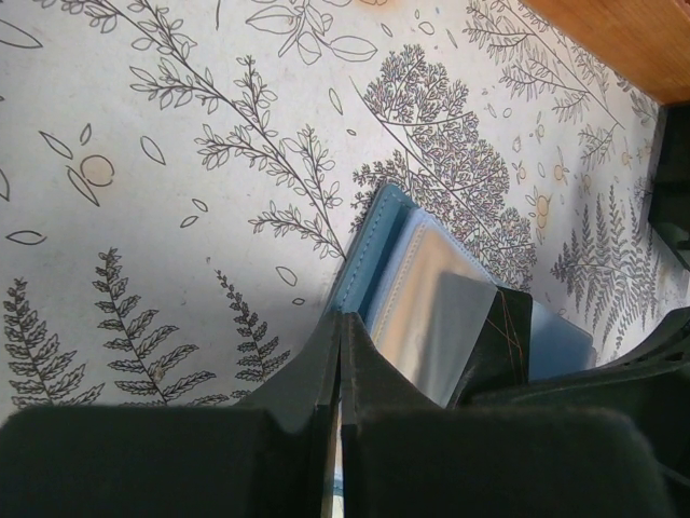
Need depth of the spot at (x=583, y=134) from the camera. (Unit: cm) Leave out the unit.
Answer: 26.0
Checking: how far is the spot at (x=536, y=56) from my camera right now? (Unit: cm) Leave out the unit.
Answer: 22.7
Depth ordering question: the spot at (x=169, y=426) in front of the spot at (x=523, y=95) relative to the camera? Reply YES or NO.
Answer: YES
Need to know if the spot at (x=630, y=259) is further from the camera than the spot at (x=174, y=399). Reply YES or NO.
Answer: YES
